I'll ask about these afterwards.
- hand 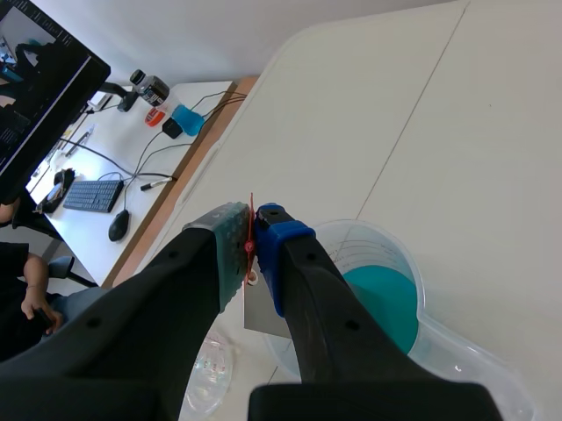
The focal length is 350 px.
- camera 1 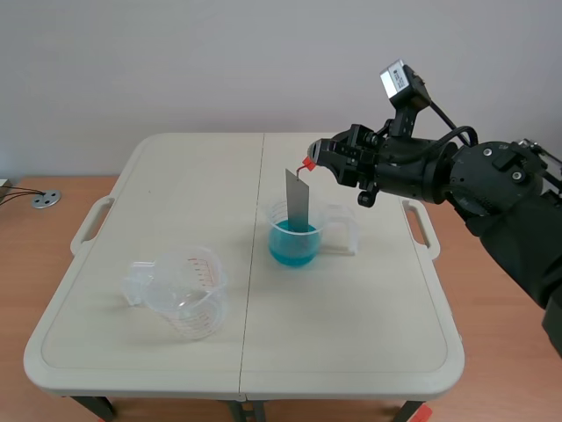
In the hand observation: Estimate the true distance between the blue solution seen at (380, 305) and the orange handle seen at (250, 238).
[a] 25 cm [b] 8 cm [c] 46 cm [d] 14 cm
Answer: d
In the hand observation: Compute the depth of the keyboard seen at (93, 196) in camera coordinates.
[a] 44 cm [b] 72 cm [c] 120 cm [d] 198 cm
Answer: c
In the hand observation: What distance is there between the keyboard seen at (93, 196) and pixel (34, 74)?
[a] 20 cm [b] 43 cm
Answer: b
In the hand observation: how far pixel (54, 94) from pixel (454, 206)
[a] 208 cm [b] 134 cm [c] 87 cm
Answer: b
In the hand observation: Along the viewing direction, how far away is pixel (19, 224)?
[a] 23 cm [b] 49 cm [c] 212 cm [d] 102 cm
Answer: c
